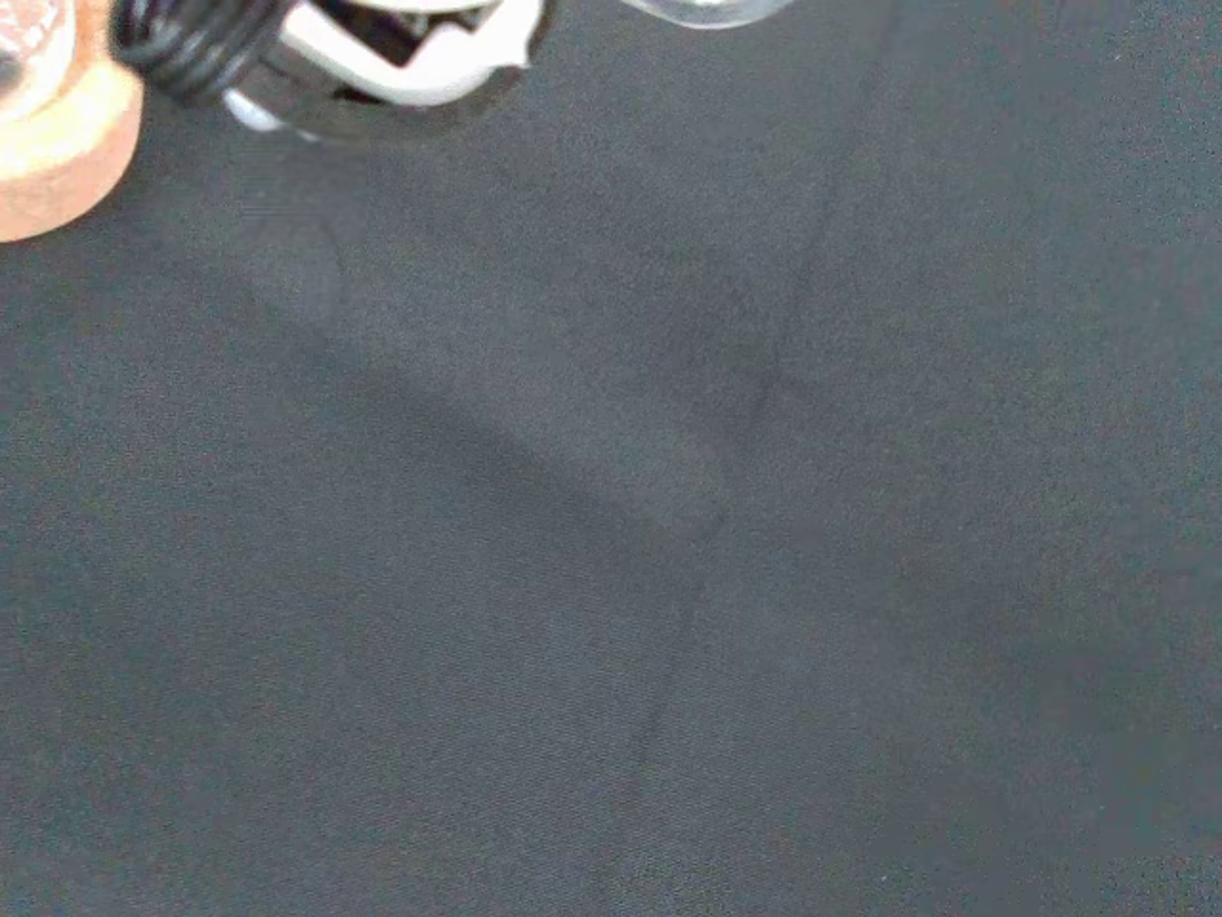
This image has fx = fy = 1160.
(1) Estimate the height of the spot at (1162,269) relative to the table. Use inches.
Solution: 0.0 in
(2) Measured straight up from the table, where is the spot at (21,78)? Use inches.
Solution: 1.1 in
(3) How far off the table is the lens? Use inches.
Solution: 10.9 in
